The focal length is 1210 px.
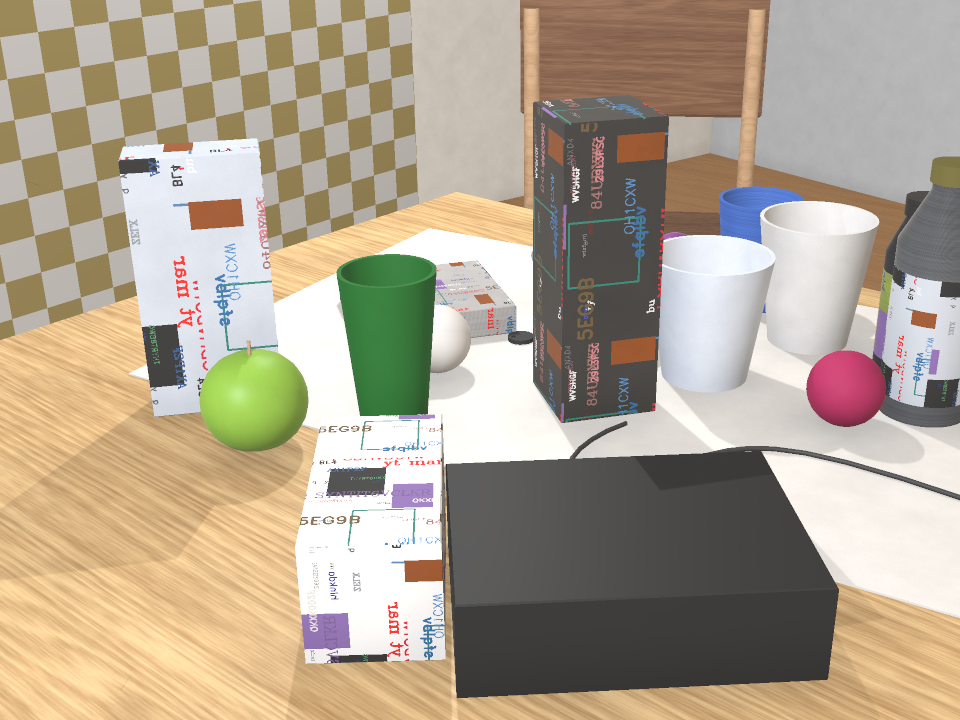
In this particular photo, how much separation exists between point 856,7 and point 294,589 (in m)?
3.534

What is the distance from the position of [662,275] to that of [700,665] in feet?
1.138

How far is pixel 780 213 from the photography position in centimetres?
96.3

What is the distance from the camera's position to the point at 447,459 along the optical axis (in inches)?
31.39

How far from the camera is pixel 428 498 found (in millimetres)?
617

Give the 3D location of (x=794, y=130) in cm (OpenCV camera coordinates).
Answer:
(105.5, -77.0, 405.1)

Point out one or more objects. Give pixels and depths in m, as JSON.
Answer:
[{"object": "cup", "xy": [815, 272], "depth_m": 0.905}, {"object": "box", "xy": [374, 541], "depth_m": 0.581}]

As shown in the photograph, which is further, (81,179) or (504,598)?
(81,179)

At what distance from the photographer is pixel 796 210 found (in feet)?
3.174

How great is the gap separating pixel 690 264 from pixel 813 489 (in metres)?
0.229

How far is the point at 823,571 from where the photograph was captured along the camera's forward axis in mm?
577

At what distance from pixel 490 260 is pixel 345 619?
60.9cm

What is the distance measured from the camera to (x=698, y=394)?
88.1cm

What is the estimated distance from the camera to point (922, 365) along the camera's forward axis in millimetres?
811

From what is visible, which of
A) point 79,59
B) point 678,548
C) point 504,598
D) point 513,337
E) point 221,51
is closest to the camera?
point 504,598

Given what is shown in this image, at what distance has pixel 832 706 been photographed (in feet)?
1.876

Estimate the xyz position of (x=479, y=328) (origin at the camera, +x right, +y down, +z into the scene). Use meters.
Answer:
(0.000, -0.026, 0.982)

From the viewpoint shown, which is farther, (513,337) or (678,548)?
(513,337)
